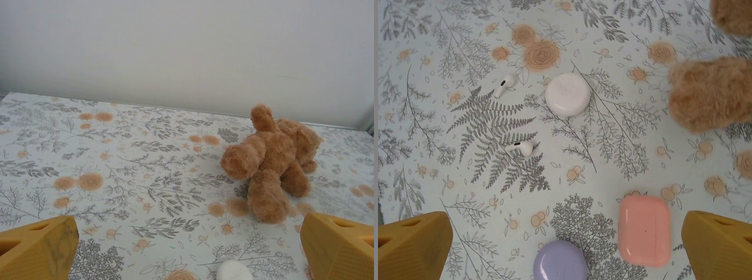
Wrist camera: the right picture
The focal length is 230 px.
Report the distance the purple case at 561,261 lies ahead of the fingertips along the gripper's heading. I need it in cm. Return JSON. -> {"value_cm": 7.0}
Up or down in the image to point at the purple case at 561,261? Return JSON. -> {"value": "down"}
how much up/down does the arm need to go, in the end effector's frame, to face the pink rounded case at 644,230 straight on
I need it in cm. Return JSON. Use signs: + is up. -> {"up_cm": -8.7}
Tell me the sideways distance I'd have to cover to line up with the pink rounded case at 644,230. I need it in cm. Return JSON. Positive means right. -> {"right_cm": 6.8}
